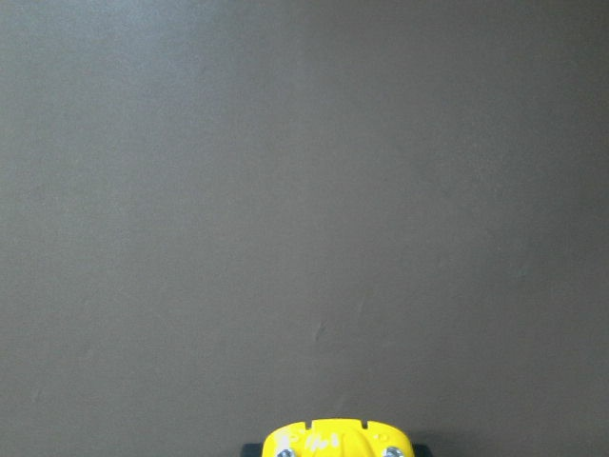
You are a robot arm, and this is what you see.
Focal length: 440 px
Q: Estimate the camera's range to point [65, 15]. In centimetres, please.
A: 22.1
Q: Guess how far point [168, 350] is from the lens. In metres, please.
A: 0.192
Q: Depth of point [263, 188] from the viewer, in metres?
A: 0.203
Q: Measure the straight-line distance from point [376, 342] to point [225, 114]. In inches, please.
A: 4.9
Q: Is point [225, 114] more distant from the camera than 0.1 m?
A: Yes.
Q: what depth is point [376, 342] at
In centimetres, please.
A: 19.0
